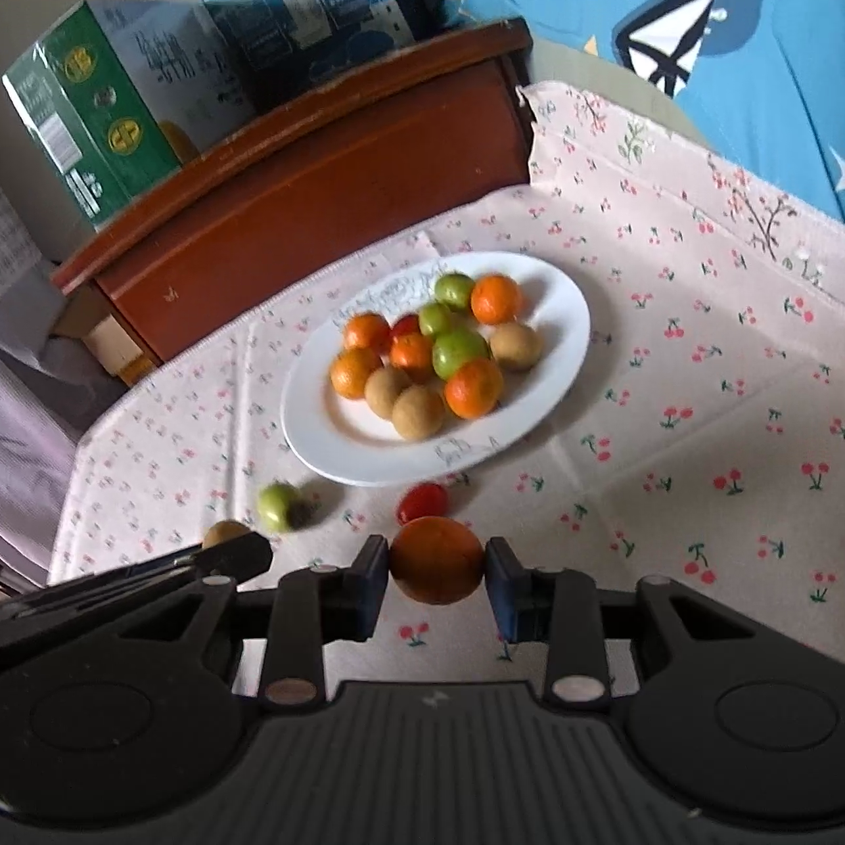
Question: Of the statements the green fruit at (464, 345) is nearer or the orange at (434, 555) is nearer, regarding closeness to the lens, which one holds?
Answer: the orange is nearer

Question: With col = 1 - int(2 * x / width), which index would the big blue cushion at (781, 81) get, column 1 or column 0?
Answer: column 0

